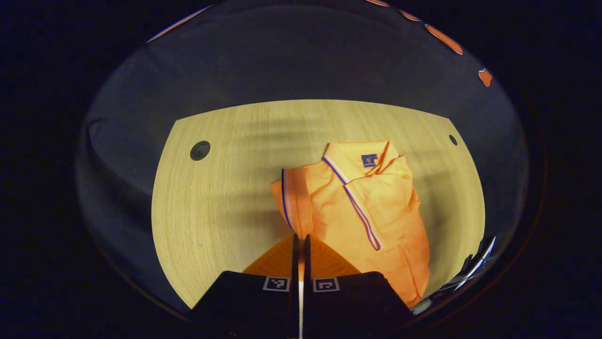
The distance between the lens and the spot at 413,215 is 24.8cm.
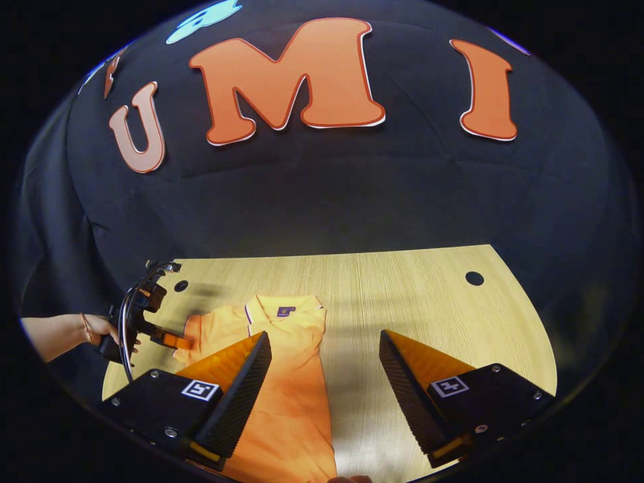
The distance between the lens and the spot at 309,139 is 36.3cm.
